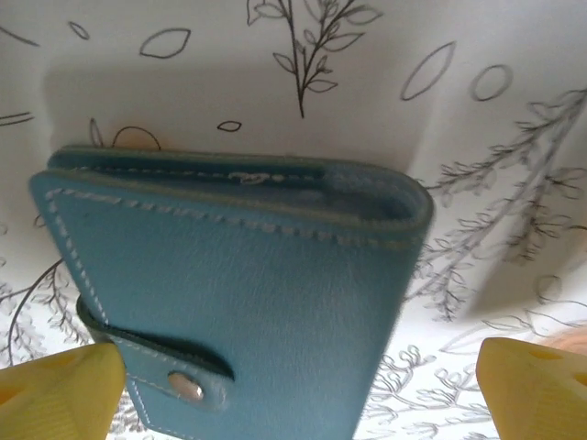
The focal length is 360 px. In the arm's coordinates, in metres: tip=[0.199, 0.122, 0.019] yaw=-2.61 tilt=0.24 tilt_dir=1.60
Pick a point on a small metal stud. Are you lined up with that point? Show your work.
Small metal stud: at (188, 389)
Spot straight below the gripper: (300, 356)
Offset right in the image ≈ -0.027 m
Offset up in the image ≈ -0.002 m
Image right, in the arm's axes = (cos(yaw), sin(yaw)) = (cos(-2.61), sin(-2.61)) = (-0.862, -0.507)
Image up, in the arm's axes = (-sin(yaw), cos(yaw)) = (0.507, -0.862)
Move = offset right · image right + offset up · image up = -0.027 · (-0.862, -0.507) + (-0.002) · (0.507, -0.862) = (0.022, 0.015) m
New position = tip + move = (0.199, 0.122) + (0.022, 0.015) = (0.221, 0.137) m
Length of the move = √(0.022² + 0.015²) = 0.027 m
Lined up (within 0.02 m)? 0.027 ≥ 0.02, so no
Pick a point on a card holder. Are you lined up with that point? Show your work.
Card holder: at (243, 279)
Spot straight below the gripper: (300, 356)
Offset right in the image ≈ -0.009 m
Offset up in the image ≈ 0.036 m
Image right, in the arm's axes = (cos(yaw), sin(yaw)) = (cos(-2.61), sin(-2.61)) = (-0.862, -0.507)
Image up, in the arm's axes = (-sin(yaw), cos(yaw)) = (0.507, -0.862)
Move = offset right · image right + offset up · image up = -0.009 · (-0.862, -0.507) + 0.036 · (0.507, -0.862) = (0.026, -0.026) m
New position = tip + move = (0.199, 0.122) + (0.026, -0.026) = (0.225, 0.096) m
Length of the move = √(0.026² + (-0.026)²) = 0.037 m
Lined up (within 0.02 m)? 0.037 ≥ 0.02, so no
